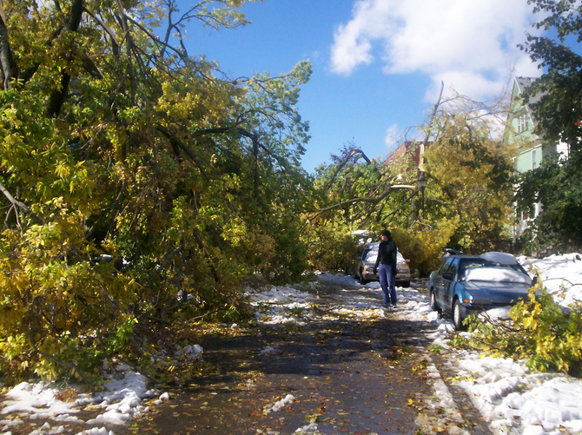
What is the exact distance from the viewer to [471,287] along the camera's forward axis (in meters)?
10.7

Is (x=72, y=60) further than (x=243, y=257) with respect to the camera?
No

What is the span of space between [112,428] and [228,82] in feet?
30.7

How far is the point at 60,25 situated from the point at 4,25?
1604 millimetres

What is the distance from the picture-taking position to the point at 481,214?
25719mm

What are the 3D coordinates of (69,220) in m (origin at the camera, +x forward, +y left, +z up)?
(6.44, 2.52, -0.04)

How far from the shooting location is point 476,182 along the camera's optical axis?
15.6m

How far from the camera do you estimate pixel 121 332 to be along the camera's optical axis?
632cm

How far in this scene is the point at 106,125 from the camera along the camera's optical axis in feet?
28.4

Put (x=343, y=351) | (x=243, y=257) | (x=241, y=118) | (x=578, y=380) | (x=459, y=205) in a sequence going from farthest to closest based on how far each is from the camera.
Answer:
(x=459, y=205), (x=241, y=118), (x=243, y=257), (x=343, y=351), (x=578, y=380)

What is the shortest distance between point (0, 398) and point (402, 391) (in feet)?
14.5

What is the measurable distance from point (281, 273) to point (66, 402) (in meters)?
10.3

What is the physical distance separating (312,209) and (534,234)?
350 inches

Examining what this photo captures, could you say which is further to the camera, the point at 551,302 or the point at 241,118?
the point at 241,118

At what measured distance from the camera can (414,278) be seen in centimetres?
2462

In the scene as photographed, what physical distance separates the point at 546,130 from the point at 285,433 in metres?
8.18

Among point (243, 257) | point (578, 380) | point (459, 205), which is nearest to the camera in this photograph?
point (578, 380)

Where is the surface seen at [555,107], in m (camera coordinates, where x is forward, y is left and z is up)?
(10.12, -4.77, 1.99)

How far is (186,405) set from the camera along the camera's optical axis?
19.7 feet

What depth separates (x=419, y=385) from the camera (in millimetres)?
6894

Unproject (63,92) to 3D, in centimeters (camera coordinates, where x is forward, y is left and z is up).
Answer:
(980, 394, 217)

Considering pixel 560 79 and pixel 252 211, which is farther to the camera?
pixel 252 211

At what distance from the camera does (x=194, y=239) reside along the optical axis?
32.5 ft
